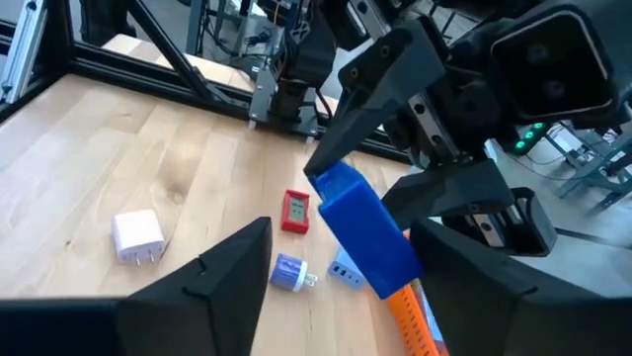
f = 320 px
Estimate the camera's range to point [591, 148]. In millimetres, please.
2779 mm
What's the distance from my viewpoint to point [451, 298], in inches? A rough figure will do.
3 in
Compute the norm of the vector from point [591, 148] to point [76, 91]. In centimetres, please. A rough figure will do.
361 cm
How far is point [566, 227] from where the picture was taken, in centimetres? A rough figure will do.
249 cm
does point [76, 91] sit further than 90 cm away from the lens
no
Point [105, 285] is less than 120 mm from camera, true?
no
